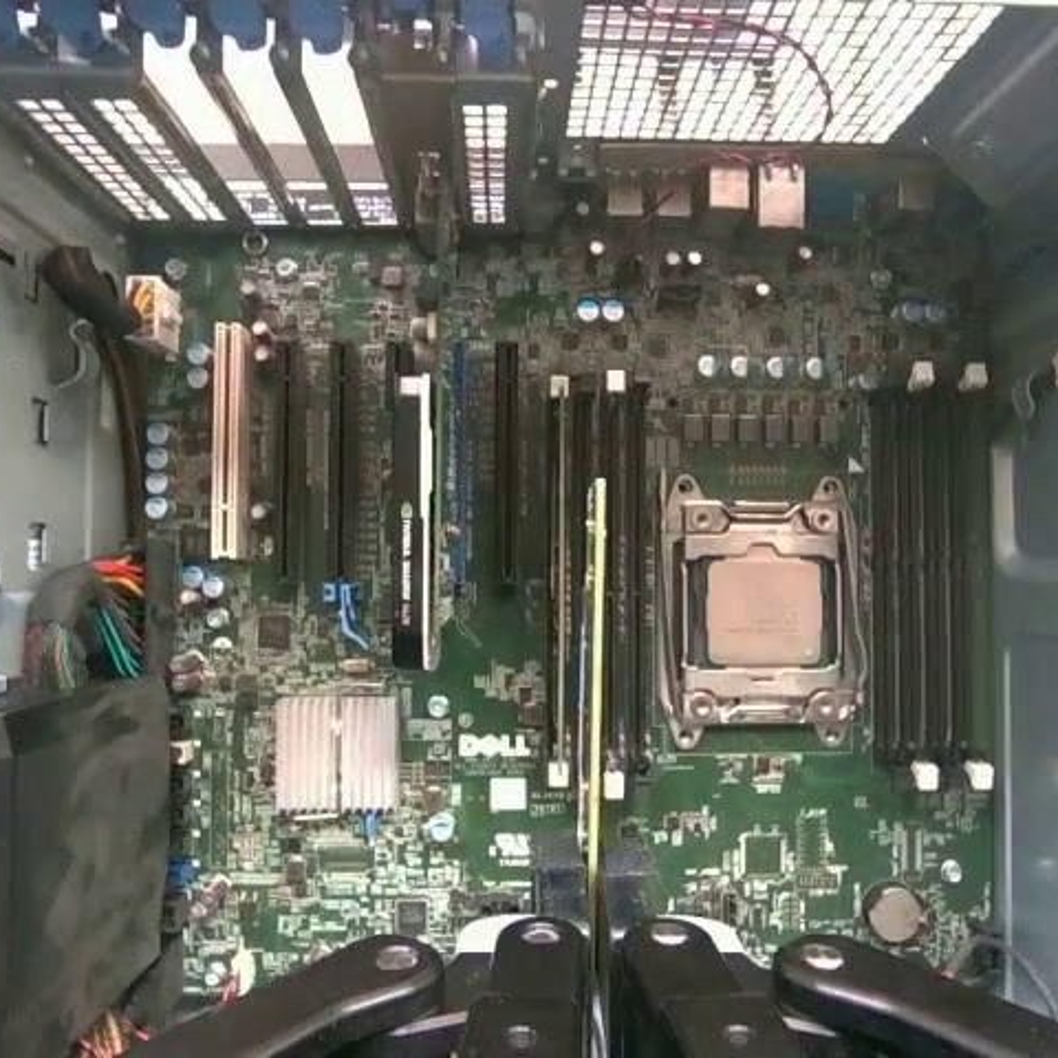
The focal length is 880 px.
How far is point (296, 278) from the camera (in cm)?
33.0
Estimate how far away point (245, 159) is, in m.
0.273
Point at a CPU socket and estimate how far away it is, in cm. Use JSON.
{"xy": [759, 578], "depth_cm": 32.5}
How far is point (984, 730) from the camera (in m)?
0.330
